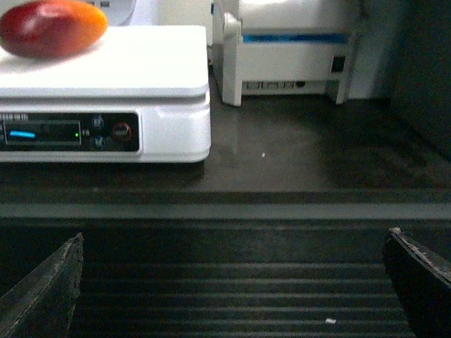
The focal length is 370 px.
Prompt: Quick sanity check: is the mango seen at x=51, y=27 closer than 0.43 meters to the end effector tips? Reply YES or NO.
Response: YES

